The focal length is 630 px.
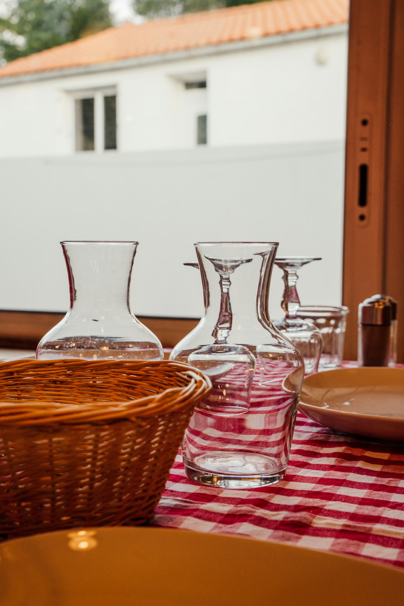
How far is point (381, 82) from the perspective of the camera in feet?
6.48

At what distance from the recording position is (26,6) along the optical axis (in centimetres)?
254

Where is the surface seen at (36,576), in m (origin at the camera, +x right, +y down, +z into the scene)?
(-0.11, 0.18, 0.43)

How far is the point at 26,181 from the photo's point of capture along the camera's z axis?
2559 millimetres

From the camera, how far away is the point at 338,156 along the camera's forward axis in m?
2.16

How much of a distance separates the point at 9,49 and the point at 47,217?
69cm

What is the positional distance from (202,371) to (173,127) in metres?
1.79

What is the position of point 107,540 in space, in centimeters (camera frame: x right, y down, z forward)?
(-7, 17, 45)

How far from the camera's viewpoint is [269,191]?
7.38ft

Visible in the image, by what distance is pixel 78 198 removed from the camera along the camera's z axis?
2475 millimetres

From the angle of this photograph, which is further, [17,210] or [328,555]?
[17,210]

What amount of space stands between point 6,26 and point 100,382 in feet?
7.66

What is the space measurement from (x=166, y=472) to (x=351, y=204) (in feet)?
5.29

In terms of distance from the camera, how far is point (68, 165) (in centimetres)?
247

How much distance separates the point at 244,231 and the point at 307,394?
53.9 inches

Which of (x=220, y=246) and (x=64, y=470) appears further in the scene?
(x=220, y=246)

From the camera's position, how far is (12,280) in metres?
2.64

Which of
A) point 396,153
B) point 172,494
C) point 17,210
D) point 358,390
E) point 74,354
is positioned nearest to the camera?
point 172,494

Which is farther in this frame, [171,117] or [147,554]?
[171,117]

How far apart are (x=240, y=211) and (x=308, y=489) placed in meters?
1.72

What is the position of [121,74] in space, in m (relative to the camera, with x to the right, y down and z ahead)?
(-0.30, -0.85, 2.35)

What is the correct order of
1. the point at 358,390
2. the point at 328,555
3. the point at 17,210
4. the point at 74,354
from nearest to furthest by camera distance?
the point at 328,555 < the point at 74,354 < the point at 358,390 < the point at 17,210

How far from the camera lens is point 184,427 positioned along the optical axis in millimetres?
548
